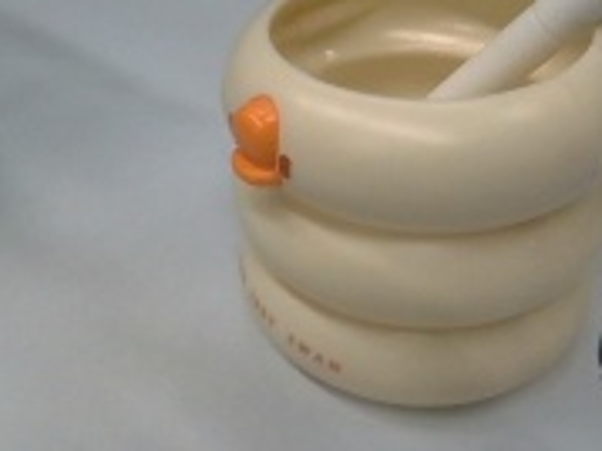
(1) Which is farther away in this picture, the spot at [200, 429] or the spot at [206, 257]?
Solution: The spot at [206, 257].
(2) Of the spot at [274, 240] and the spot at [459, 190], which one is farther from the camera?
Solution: The spot at [274, 240].
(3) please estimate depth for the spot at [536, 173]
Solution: 167 mm.
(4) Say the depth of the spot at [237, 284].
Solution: 260 mm.
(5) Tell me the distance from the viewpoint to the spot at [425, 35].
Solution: 236 mm.
